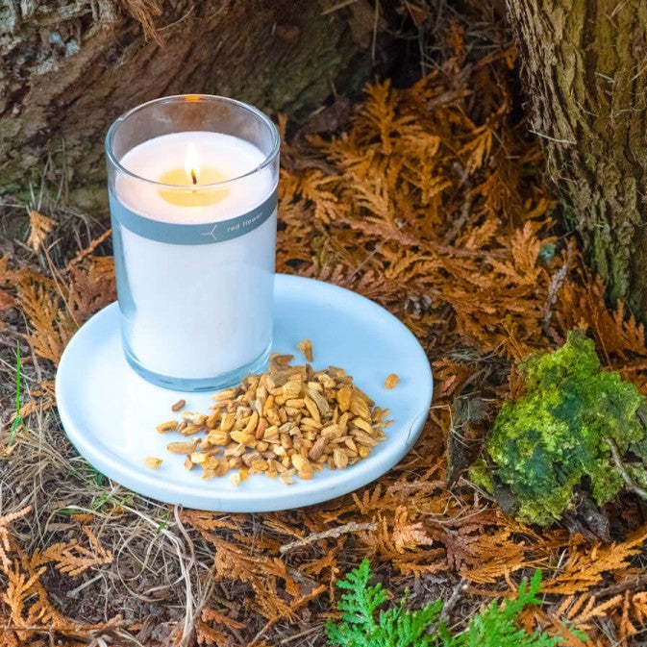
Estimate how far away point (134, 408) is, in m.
0.905
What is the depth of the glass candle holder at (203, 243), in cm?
86.9
